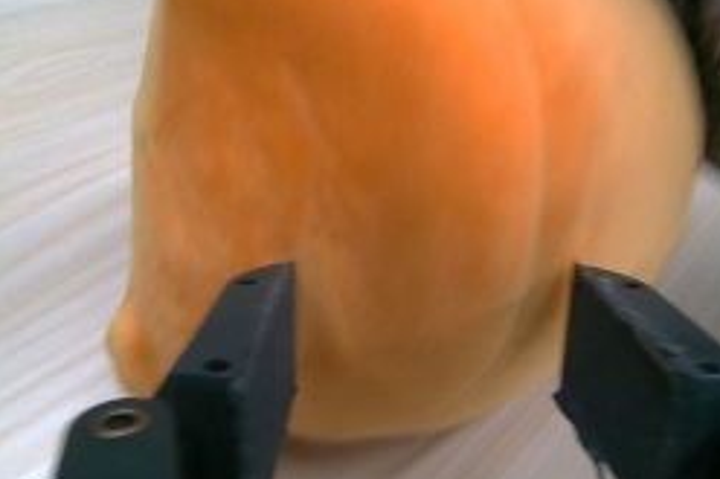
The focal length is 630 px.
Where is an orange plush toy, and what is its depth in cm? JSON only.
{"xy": [416, 120], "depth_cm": 10.9}
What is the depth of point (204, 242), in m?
0.109
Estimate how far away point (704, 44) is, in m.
0.133
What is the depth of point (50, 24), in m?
0.265
